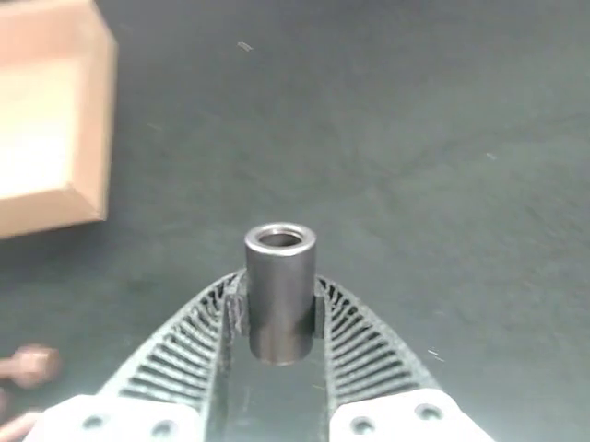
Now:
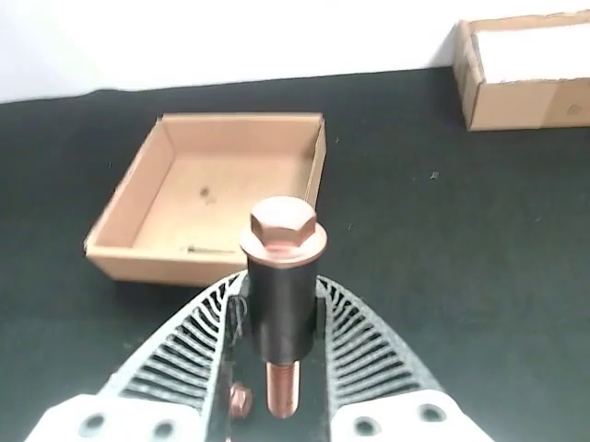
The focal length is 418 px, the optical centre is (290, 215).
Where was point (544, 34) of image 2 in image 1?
out of view
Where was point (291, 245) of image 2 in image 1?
moved
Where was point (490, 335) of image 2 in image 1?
[326, 201]
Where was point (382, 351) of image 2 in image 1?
on the gripper
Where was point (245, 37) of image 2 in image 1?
out of view
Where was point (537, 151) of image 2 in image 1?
out of view
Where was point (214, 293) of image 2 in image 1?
on the gripper
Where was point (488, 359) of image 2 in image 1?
[326, 226]
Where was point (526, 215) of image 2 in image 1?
[348, 64]
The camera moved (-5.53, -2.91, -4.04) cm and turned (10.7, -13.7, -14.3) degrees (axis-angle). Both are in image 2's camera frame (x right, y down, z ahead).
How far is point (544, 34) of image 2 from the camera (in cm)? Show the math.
Match in image 1: out of view, so can't triangulate
Depth by eye ≈ 40.8 cm
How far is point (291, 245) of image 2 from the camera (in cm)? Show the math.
Match in image 1: it moved, so can't triangulate
Depth by eye ≈ 10.7 cm
